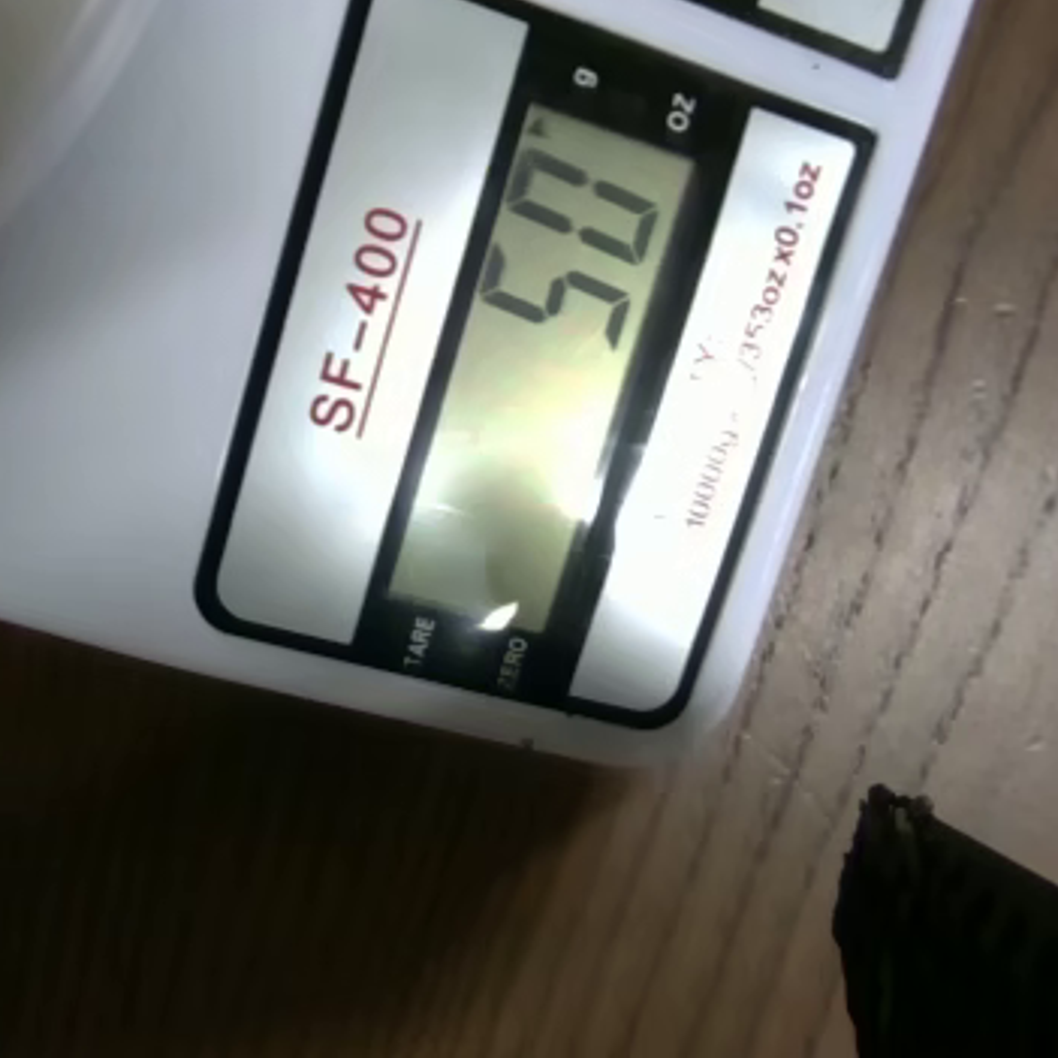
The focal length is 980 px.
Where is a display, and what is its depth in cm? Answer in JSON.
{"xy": [592, 194], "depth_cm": 9.9}
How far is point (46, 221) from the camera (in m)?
0.09
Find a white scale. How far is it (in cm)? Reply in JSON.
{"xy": [345, 420], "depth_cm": 9.9}
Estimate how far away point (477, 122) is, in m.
0.10
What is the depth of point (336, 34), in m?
0.09
